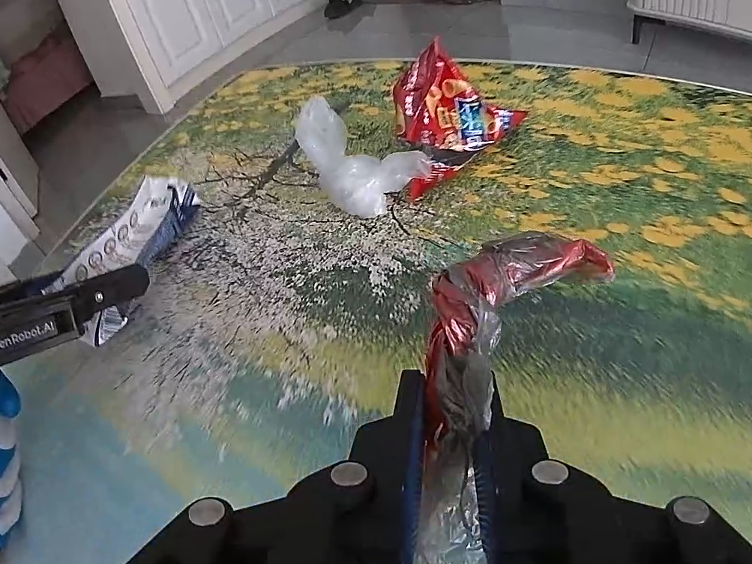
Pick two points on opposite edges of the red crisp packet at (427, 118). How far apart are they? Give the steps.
Real size ≈ 6.3 cm
Edges: (393, 87), (471, 158)
Apparent size = √((471 - 393)² + (158 - 87)²) = 105 px
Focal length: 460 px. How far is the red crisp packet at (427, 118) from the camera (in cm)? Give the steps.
Depth = focal length × real size / apparent size = 460 × 6.3 / 105 = 27.6 cm
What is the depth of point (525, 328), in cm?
19.3
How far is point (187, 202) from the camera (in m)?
0.276
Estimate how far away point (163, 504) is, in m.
0.158
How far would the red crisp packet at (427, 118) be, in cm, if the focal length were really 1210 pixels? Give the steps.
Depth = focal length × real size / apparent size = 1210 × 6.3 / 105 = 72.6 cm
